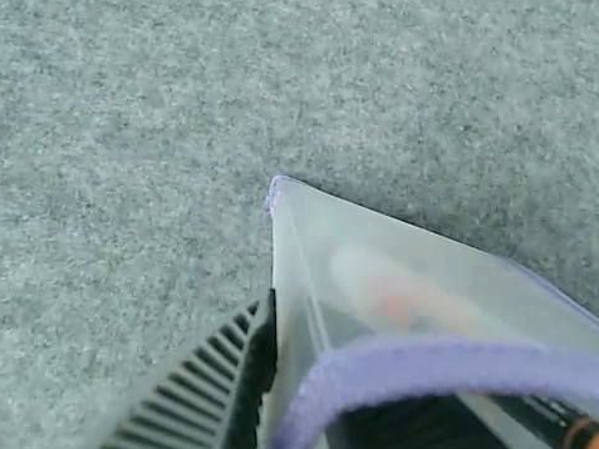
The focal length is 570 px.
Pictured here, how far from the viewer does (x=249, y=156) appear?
0.956 feet

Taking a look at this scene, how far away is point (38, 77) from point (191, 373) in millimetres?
242

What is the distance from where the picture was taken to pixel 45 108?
28.9 cm

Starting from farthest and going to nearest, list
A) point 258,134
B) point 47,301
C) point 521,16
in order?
point 521,16 → point 258,134 → point 47,301

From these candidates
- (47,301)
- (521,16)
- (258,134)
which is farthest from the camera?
(521,16)

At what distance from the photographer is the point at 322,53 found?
0.305m

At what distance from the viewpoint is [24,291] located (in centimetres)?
27.2

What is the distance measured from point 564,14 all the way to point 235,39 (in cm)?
18.9

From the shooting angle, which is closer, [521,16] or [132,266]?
[132,266]

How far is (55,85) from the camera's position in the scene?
292 mm

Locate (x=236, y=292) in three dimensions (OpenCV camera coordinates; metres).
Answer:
(-0.030, 0.033, 0.278)

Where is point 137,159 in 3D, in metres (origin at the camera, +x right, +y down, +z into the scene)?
(-0.081, -0.032, 0.287)

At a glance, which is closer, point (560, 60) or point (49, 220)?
point (49, 220)

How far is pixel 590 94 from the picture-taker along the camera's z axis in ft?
1.025

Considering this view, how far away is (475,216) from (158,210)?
16.2cm

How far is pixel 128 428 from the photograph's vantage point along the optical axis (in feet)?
0.289

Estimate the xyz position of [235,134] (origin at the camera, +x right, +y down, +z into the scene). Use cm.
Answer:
(-3.3, -4.6, 29.3)

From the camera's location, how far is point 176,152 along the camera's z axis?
290 millimetres

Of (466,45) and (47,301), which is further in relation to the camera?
(466,45)

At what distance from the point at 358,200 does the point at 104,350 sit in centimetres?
14.2

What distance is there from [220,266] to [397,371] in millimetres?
187

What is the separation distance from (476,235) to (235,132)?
0.447 ft

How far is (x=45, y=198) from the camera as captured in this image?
0.281 m
